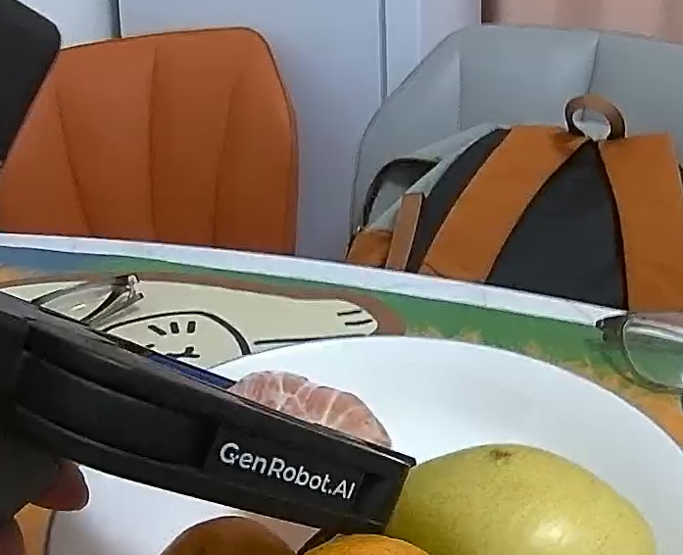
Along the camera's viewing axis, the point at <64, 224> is 1.068 metres out.
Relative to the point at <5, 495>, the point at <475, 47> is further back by 0.706 metres.
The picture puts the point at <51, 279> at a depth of 0.510 metres.
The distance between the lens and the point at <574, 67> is 0.810 metres.
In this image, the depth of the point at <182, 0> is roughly 1.137 metres.
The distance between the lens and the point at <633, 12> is 1.288 metres.
